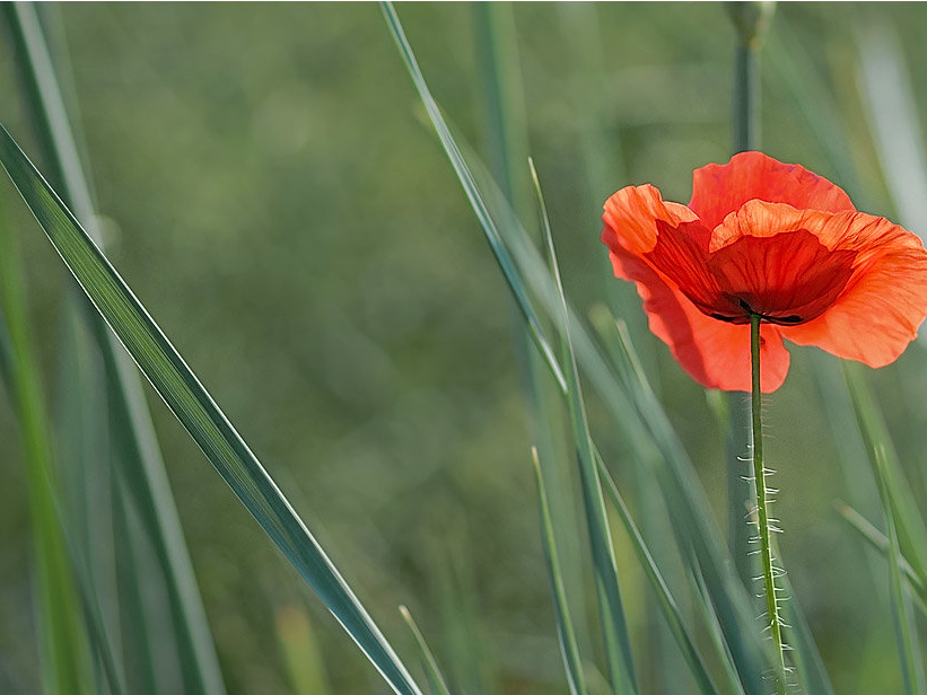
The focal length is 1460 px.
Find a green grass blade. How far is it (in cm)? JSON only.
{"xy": [198, 410], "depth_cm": 27.3}
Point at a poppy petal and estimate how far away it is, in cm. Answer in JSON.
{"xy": [869, 284], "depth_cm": 28.9}
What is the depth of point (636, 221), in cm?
27.2
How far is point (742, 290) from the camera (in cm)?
27.6
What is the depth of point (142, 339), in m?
0.27
